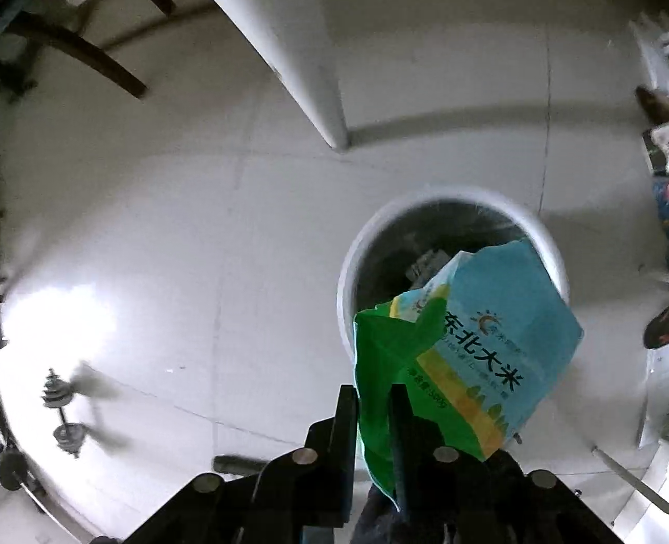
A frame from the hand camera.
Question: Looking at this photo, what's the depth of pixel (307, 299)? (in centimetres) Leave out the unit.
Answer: 58.5

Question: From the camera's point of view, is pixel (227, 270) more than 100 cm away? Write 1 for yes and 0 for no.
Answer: 0

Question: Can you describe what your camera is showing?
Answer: A black gripper is holding a green and blue printed bag over a round, white-rimmed bin, with a few other objects around the edges of the view.

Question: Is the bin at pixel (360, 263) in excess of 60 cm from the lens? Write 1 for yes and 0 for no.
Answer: 0

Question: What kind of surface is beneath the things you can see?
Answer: They are on a pale, shiny tiled floor.

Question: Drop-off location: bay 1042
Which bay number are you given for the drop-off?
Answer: Bay 1042

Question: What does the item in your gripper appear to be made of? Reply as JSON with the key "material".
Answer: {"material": "plastic"}

